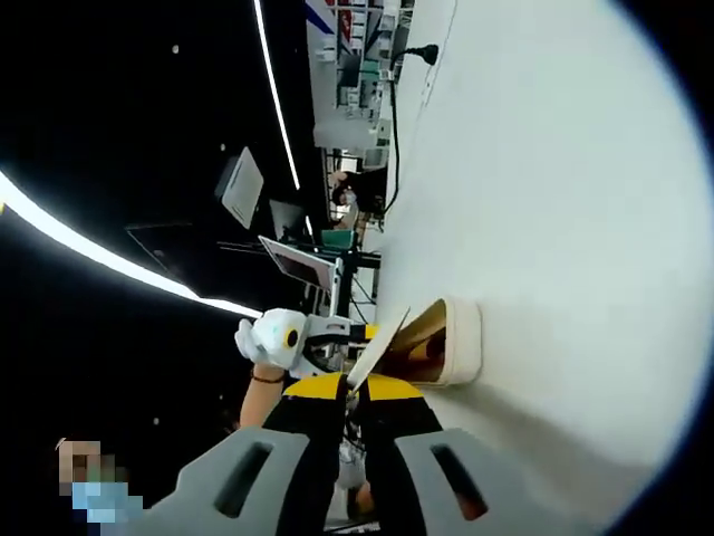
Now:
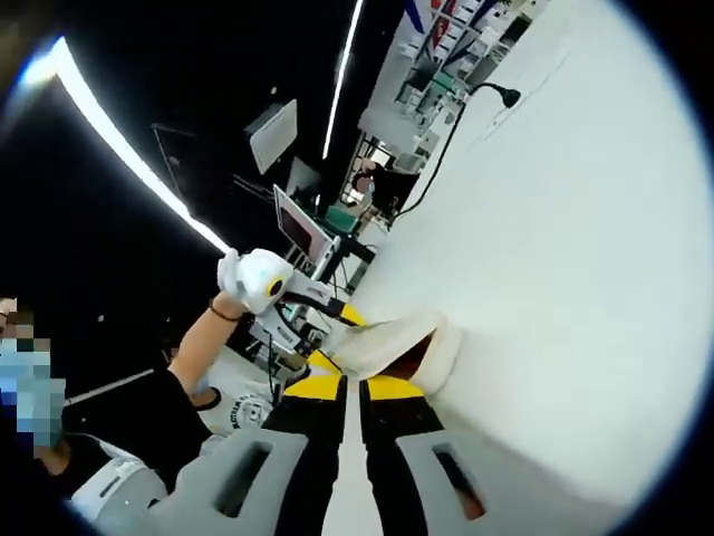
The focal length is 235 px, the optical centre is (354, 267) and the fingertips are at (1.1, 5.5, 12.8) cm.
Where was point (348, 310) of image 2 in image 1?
[370, 330]
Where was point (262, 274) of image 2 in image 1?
[275, 330]
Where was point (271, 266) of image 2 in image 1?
[280, 320]
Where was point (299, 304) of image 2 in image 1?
[328, 343]
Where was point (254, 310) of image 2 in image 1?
[285, 366]
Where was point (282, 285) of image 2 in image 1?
[299, 333]
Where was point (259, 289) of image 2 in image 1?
[277, 345]
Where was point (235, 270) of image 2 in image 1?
[252, 337]
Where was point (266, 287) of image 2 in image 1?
[282, 341]
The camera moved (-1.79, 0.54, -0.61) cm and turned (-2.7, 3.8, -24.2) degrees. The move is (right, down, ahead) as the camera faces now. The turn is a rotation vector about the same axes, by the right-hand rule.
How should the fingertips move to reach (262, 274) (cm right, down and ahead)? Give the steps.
In image 1: (275, 330)
Lens distortion: too large to triangulate
Depth by eye: about 25.0 cm
Right of the camera: about -10.3 cm
Down from the camera: about 0.7 cm
Offset = (right, down, depth) - fingertips = (-10.3, 0.7, 25.0) - (1.1, 5.5, 12.8) = (-11.4, -4.8, 12.2) cm
If I closed now, would that point be between the fingertips? no
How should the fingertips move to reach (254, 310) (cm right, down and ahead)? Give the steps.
In image 1: (285, 366)
Lens distortion: too large to triangulate
Depth by eye: about 26.4 cm
Right of the camera: about -12.1 cm
Down from the camera: about 5.3 cm
Offset = (right, down, depth) - fingertips = (-12.1, 5.3, 26.4) - (1.1, 5.5, 12.8) = (-13.2, -0.2, 13.6) cm
If I closed now, would that point be between the fingertips? no
